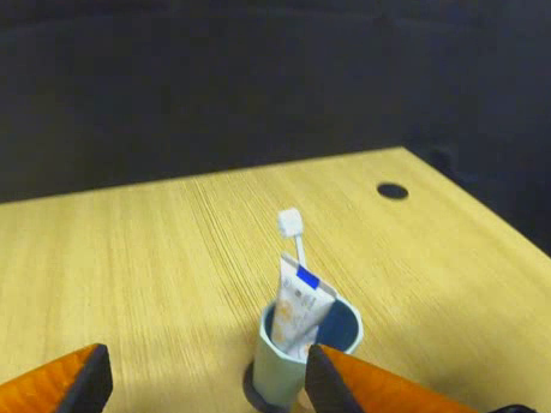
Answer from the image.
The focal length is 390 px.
### Less than 40 centimeters between the lens and the point at (465, 226)? Return a boolean.
false

### Checking: how far is the point at (465, 226) from the point at (29, 193)?
about 61.1 centimeters

### Along the viewing direction, how far away is the point at (274, 151)?
about 54.8 centimeters

### Compared to the point at (58, 13), how much farther from the lens is the point at (174, 144)?
about 16.8 centimeters

### In this photo, does the point at (268, 119) lie less than 100 centimeters from the point the shot was taken from? Return a boolean.
true

### Looking at this photo, what's the depth of the point at (29, 193)?
about 44.0 centimeters

### The point at (240, 121): less than 20 centimeters from camera? Return a boolean.
false

